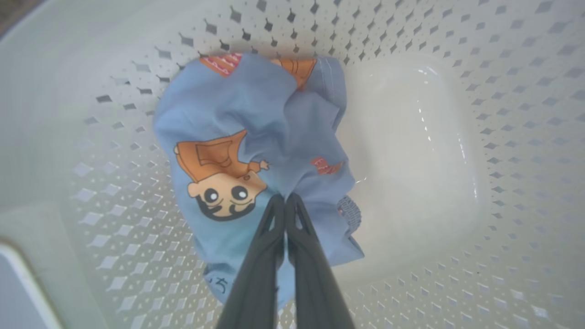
Can you tell how far pixel (394, 108) is from the camera? Answer: 19.4 centimeters, roughly.
distance camera the basket at (456, 46) Answer: 15.7 centimeters from the camera.
does pixel (59, 227) sit further than 20 centimeters away from the lens
Yes or no? Answer: No.
How far off is the clothes at (246, 136) from whoever took this picture? Answer: Roughly 11.4 centimeters.
i need the depth for pixel (223, 65) Answer: That's 11.6 centimeters.
What's the range from the camera to pixel (397, 128)? Answer: Approximately 19.6 centimeters.
In this image, which is closer: pixel (517, 218) or pixel (54, 246)? Answer: Pixel (54, 246), it seems.
Work out how far pixel (109, 96) is from the camera's viewpoint. Answer: Looks like 11.5 centimeters.
